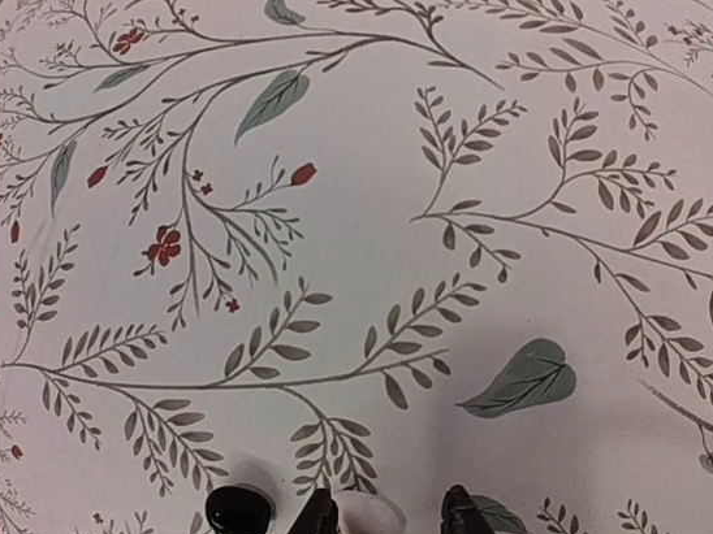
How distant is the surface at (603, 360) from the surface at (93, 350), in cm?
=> 16 cm
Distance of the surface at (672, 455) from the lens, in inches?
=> 4 in
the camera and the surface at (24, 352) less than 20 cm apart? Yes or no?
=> yes
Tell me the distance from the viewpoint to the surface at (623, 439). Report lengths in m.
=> 0.10 m
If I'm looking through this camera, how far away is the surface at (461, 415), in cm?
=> 11 cm
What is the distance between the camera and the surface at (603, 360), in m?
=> 0.11 m
